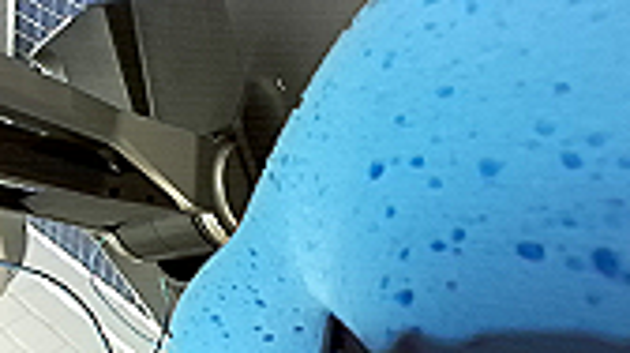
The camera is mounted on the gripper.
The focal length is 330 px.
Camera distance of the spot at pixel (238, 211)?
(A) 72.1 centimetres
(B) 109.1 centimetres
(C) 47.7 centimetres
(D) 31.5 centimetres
D
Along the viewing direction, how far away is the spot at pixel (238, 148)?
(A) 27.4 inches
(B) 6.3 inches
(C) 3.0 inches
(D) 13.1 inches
D
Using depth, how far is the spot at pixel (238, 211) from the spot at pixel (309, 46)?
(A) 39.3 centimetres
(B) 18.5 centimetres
B
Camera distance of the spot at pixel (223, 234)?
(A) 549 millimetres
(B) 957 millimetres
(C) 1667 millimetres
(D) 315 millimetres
D
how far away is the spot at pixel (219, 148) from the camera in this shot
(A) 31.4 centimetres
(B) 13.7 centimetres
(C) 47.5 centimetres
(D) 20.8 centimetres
A
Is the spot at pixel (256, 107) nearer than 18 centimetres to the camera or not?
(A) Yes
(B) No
B
